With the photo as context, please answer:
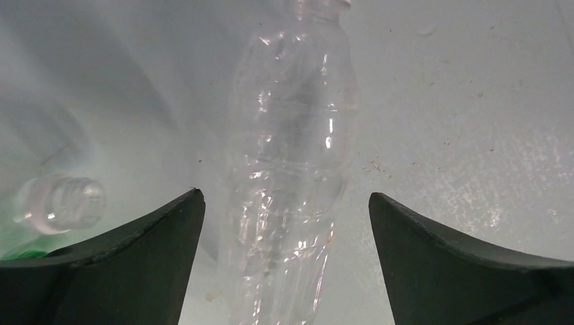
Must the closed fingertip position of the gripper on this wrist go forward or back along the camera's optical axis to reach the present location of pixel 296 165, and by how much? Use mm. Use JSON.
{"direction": "forward", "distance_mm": 37}

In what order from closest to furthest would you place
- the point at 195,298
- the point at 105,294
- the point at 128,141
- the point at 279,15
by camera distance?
the point at 105,294, the point at 279,15, the point at 128,141, the point at 195,298

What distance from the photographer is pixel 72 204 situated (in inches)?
5.95

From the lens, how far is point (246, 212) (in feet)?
0.65

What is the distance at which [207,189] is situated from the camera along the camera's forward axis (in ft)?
0.62

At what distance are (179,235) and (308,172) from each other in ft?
0.31

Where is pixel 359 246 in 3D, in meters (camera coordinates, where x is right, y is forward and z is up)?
(0.052, 0.213, -0.061)

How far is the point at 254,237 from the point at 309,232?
39mm

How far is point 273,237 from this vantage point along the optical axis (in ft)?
0.68

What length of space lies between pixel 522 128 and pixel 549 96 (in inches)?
0.90

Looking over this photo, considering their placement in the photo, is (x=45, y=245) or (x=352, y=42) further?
(x=45, y=245)

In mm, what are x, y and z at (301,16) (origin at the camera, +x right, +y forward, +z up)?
(7, 154, 78)

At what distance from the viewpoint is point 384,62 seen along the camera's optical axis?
0.539 ft

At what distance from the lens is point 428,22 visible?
157mm

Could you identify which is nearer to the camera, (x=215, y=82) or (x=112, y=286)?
(x=112, y=286)

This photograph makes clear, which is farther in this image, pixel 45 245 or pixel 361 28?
pixel 45 245

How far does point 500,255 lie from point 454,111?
13.1 centimetres

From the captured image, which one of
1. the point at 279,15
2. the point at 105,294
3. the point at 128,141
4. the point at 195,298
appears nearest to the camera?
the point at 105,294

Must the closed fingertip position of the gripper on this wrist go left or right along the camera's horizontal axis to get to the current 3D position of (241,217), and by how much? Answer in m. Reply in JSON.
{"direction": "left", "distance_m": 0.030}

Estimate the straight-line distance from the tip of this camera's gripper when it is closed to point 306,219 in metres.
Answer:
0.06

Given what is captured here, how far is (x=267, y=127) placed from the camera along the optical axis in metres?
0.17

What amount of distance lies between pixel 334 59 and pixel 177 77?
88mm

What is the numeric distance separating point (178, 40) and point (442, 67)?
14.9cm

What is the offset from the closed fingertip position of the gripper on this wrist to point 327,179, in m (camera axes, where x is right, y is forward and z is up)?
(0.027, 0.041, 0.007)

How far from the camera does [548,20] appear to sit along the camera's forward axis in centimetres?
16.0

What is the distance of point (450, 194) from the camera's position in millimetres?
200

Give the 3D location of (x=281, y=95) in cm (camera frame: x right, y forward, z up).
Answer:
(-0.5, 16.9, 3.9)
